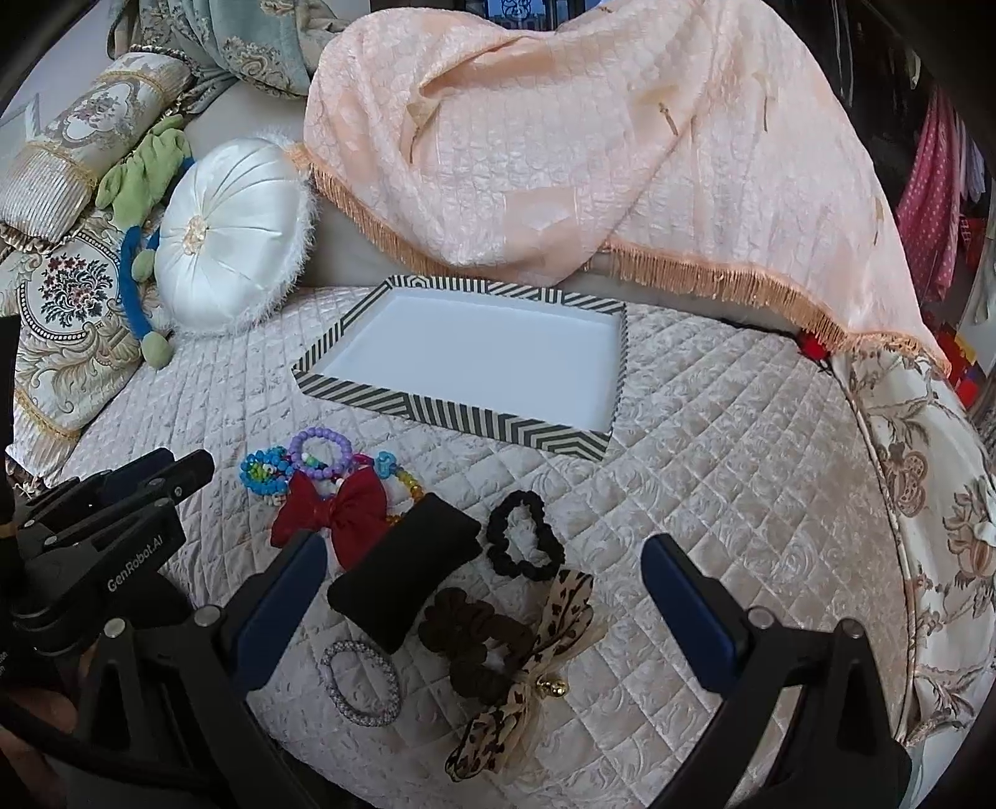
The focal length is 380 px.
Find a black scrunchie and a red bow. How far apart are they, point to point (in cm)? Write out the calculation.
Black scrunchie: pixel (548, 543), depth ≈ 25.4 cm
Red bow: pixel (354, 515), depth ≈ 26.9 cm
Difference in the image plane ≈ 14.2 cm
Depth difference = 26.9 − 25.4 = 1.5 cm
Distance = √(difference in the image plane² + depth difference²) = √(14.2² + 1.5²) = 14.3 cm
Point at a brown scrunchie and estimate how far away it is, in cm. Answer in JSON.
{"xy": [454, 630], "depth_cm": 20.6}
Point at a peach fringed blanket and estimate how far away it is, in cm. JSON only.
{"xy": [683, 139], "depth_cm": 33.6}
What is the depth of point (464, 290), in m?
0.496
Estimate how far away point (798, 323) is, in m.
0.420
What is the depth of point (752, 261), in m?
0.377
